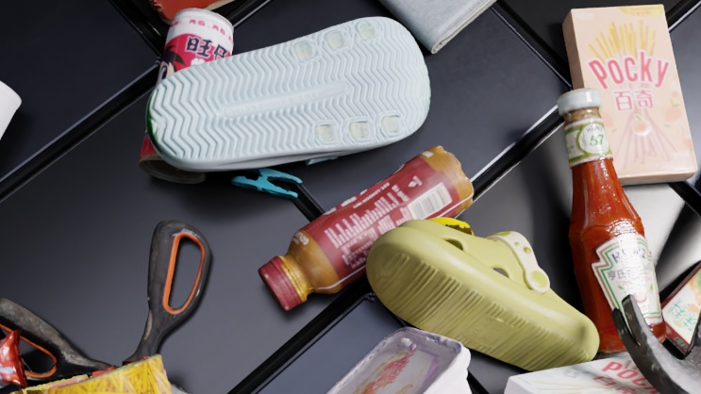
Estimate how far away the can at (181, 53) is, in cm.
69.7
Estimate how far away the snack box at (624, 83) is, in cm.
73.8
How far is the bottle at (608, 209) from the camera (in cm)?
67.6
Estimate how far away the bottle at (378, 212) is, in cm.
67.4
